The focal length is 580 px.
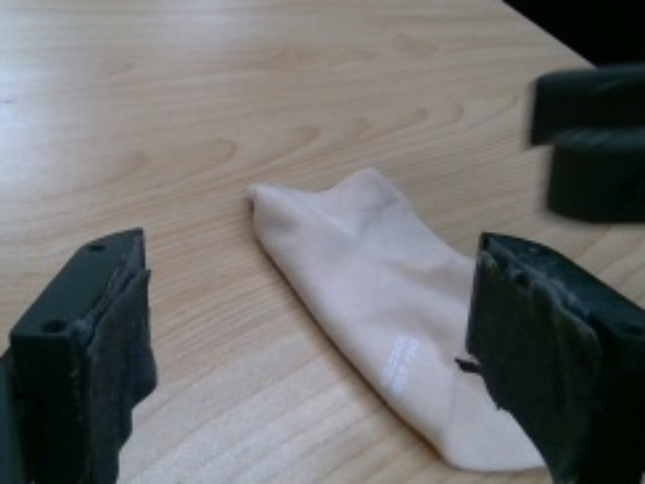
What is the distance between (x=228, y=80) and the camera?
28.3 cm

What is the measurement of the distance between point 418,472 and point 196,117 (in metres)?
0.170

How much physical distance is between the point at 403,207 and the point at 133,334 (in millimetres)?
187

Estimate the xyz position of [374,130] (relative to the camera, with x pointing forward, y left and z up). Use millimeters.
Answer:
(301, -25, 56)

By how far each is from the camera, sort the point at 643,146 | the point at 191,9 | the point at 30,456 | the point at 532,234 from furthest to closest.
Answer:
the point at 191,9
the point at 532,234
the point at 643,146
the point at 30,456

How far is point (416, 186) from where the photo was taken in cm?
27.9

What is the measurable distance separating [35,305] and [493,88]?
0.377 meters

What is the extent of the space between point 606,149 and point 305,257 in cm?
10.5

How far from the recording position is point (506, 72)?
430 millimetres

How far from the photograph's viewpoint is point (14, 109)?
211 millimetres

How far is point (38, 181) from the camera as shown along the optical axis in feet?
0.625

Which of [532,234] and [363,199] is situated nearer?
[363,199]

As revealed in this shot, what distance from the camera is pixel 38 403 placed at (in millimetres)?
66

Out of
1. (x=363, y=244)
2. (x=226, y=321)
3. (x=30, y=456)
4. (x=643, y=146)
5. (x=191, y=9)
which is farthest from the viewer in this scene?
(x=191, y=9)

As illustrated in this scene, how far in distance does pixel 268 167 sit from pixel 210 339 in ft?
0.314

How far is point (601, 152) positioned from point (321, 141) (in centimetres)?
15.0

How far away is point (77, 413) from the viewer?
6.7cm

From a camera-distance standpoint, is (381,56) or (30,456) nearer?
(30,456)

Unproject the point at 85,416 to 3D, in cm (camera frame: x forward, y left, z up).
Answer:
(6.8, 3.0, -2.2)

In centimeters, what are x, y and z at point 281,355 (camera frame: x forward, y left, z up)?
(18.0, 1.3, -3.6)

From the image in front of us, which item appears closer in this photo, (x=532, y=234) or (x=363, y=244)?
(x=363, y=244)

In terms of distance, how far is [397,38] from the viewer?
1.321ft

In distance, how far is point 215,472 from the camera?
14.5 cm
